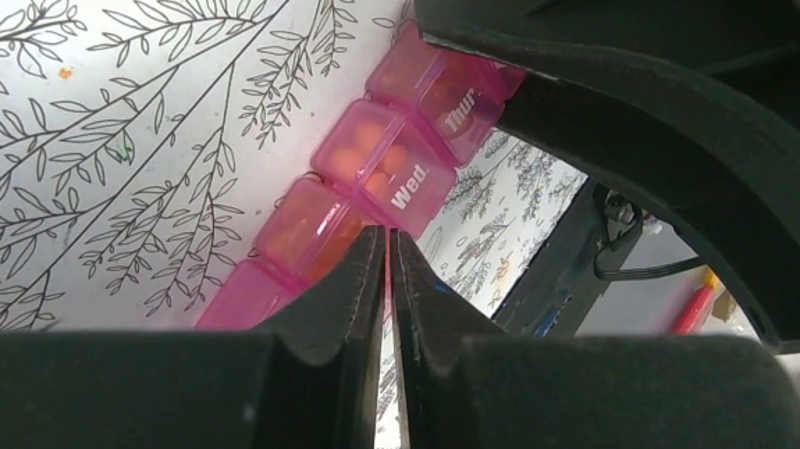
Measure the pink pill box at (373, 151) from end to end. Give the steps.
Physical span: about 4.1 cm
Opposite edges: (337, 124), (441, 202)
Span in pixels = sqrt((441 - 337)^2 + (202 - 124)^2) = 130 px
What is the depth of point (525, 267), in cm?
29.3
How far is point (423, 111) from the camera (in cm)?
15.5
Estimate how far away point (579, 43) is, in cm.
12.3
